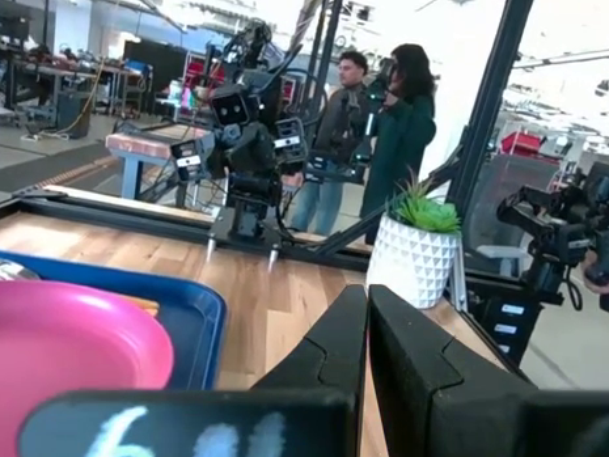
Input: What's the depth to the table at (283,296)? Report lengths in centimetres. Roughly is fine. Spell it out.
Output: sixty-one centimetres
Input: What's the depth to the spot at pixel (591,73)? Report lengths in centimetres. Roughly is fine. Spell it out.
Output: three hundred forty-four centimetres
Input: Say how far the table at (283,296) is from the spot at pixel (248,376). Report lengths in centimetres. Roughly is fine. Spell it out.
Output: twenty centimetres
